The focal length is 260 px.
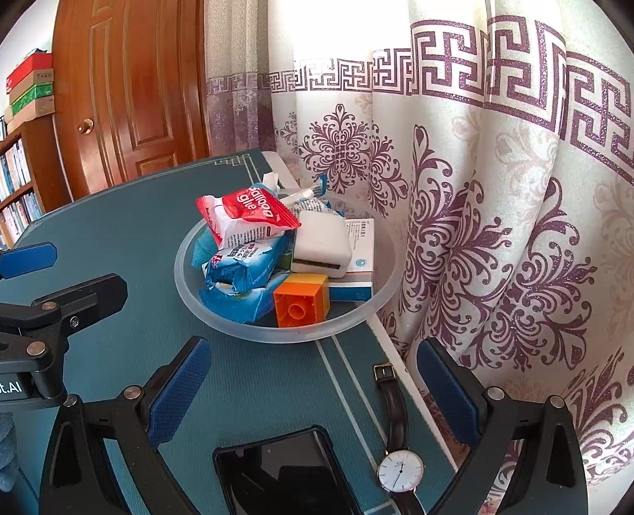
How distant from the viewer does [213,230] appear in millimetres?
181

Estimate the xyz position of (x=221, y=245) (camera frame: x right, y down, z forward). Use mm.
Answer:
(-68, -9, 174)

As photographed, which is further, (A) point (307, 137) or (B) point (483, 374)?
(A) point (307, 137)

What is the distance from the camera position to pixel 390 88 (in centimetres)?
20.0

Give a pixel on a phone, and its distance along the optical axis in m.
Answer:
(287,472), 0.113 m

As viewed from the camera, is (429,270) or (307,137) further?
(307,137)

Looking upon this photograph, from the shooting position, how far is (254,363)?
182 millimetres

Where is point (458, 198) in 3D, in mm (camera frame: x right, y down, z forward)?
(85, -36, 134)

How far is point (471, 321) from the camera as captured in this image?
0.418 ft

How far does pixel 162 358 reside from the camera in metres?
0.176

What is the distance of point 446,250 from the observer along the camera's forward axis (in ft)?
0.508

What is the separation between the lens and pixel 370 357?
187 millimetres

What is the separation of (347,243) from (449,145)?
0.379 ft

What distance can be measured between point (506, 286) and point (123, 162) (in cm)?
125.9

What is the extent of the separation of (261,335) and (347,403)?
0.253 feet

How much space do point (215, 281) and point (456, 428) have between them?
168mm

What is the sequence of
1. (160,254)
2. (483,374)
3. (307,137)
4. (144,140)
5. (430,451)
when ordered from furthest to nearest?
(144,140) > (307,137) > (160,254) > (483,374) > (430,451)

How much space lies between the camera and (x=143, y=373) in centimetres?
16.2

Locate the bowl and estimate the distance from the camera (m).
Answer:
[213,320], 0.170 m
